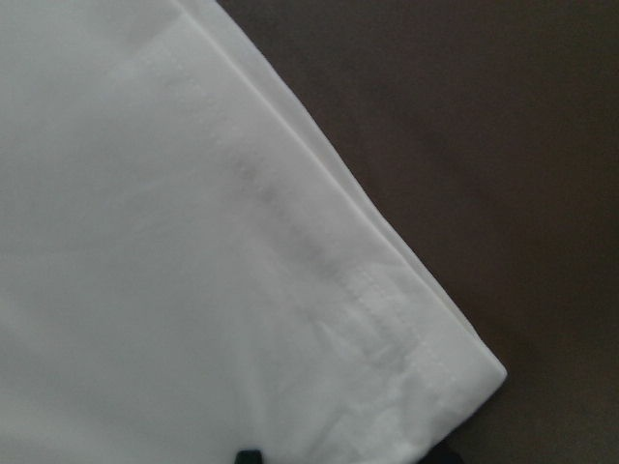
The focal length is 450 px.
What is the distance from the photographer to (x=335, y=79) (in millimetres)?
141

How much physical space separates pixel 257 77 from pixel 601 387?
0.477 ft

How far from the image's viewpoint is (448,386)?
0.138 metres

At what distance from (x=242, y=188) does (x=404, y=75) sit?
62mm

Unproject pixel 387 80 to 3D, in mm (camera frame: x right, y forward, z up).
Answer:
(24, 141, 47)

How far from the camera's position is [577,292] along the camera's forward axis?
0.460 feet

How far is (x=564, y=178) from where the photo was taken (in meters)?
0.141

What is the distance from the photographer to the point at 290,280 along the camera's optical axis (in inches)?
5.53

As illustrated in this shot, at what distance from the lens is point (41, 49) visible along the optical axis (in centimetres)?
13.7

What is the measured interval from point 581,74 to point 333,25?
8.1 cm

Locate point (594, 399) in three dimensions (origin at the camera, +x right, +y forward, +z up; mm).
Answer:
(89, 140, -53)

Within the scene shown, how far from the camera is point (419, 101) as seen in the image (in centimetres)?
14.1

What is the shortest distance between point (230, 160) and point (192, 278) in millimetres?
39

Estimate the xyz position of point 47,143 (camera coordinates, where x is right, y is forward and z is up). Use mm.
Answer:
(-82, 140, 27)

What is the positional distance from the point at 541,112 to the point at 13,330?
0.180 m

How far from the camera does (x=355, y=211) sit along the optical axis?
5.51 inches

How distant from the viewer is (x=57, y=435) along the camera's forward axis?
5.52 inches

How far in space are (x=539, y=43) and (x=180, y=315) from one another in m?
0.142
